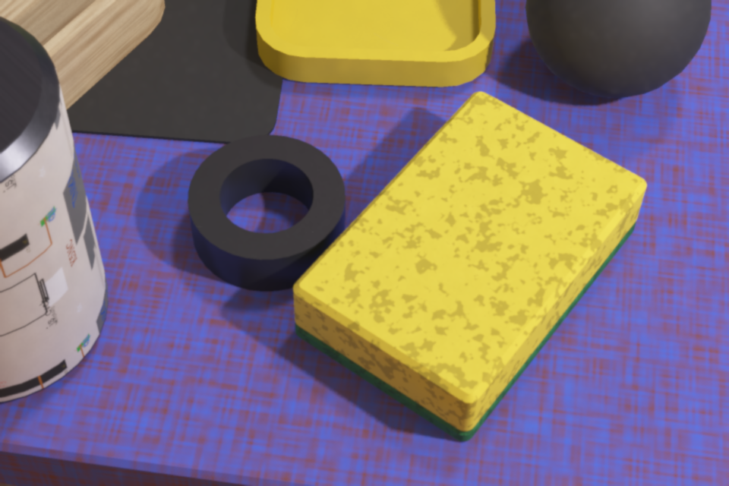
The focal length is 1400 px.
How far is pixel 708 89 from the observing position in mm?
534

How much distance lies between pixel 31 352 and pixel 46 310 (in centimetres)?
1.7

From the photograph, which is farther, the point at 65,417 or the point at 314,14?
the point at 314,14

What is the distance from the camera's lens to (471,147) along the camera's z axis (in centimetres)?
47.9

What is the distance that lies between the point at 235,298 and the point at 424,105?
110 mm

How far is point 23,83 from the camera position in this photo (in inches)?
15.09

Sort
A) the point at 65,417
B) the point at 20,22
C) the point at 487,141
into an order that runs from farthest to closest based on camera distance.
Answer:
the point at 20,22
the point at 487,141
the point at 65,417

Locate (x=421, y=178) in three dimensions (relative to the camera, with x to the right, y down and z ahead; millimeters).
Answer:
(19, -22, 471)

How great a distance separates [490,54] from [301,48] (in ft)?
0.237

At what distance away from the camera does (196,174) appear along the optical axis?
482 mm

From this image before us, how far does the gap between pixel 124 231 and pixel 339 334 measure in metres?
0.094

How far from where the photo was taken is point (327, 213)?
47.3 centimetres

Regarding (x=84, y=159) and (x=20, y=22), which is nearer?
(x=84, y=159)

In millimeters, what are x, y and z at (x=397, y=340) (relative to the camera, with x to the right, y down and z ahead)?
(10, 30, 433)

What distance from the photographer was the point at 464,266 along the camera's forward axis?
450 mm

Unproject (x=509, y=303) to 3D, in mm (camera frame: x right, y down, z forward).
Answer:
(46, 19, 442)

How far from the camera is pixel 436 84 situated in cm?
52.9

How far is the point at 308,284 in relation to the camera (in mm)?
445

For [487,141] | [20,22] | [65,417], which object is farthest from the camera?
[20,22]

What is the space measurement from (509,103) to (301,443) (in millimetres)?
161

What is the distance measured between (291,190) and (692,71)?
164 millimetres

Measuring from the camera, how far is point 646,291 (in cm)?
47.9
